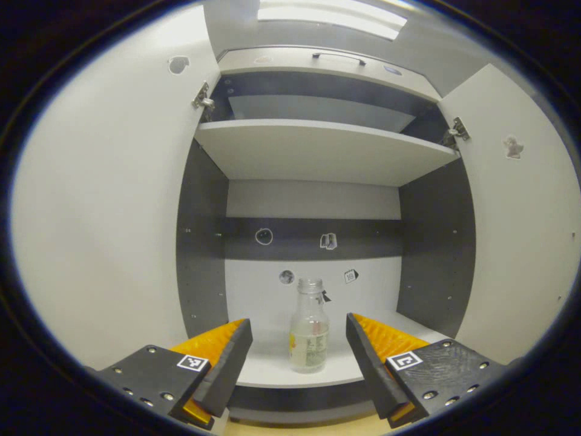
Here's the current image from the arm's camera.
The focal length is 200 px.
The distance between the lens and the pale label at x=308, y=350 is 226 mm.
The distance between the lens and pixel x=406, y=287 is 447 mm.
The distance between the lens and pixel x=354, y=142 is 288 mm.
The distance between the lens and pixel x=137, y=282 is 124 mm.
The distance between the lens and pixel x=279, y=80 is 290 mm.
